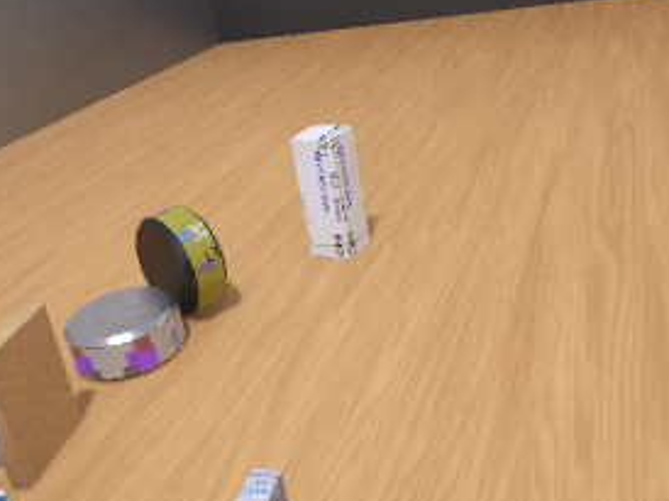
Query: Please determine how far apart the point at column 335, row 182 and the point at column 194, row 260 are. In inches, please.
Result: 5
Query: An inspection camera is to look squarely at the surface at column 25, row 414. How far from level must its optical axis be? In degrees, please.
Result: 0
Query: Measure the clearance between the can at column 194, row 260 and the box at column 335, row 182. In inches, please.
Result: 4
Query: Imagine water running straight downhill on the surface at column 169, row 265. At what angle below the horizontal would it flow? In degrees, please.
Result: 89
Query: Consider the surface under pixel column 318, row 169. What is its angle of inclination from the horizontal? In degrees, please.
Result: 90
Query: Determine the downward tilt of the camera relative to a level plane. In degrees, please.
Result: 24
